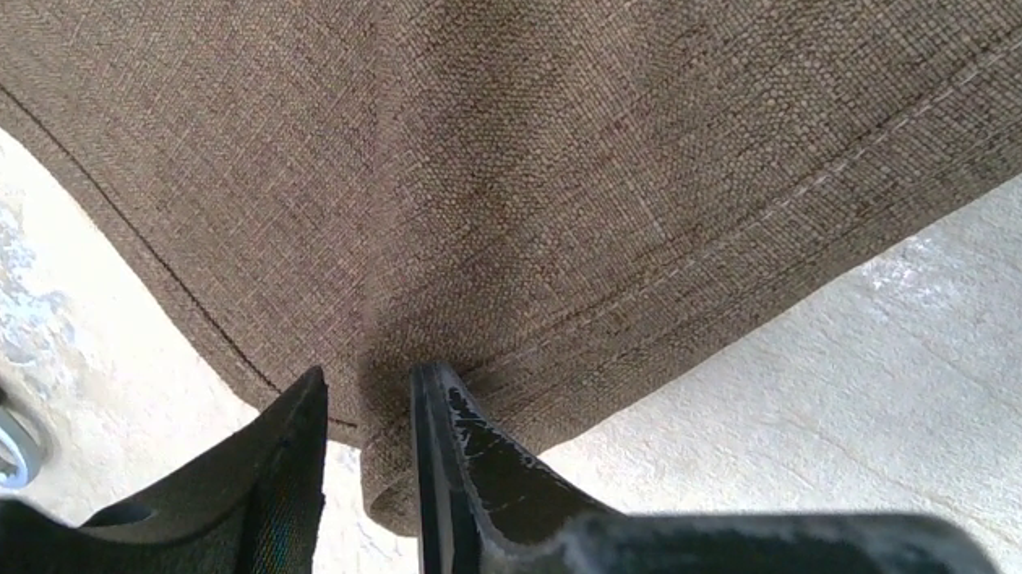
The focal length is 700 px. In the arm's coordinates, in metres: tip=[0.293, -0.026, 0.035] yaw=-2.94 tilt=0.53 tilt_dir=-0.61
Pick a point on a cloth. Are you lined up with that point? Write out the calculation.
Cloth: pixel (489, 119)
Going straight down, the gripper lands at: (395, 359)
Gap right in the picture ~ 0.017 m
Gap up in the picture ~ 0.055 m
Picture right, in the arm's axes = (cos(yaw), sin(yaw)) = (cos(-2.94), sin(-2.94)) = (-0.980, -0.200)
Picture up, in the arm's axes = (-sin(yaw), cos(yaw)) = (0.200, -0.980)
Move = gap right * picture right + gap up * picture up = 0.017 * (-0.980, -0.200) + 0.055 * (0.200, -0.980) = (-0.006, -0.057) m
Goal = tip + move = (0.293, -0.026) + (-0.006, -0.057) = (0.287, -0.083) m
Distance to move = sqrt((-0.006)**2 + (-0.057)**2) = 0.057 m
Lined up (within 0.02 m)? 0.057 >= 0.02, so no
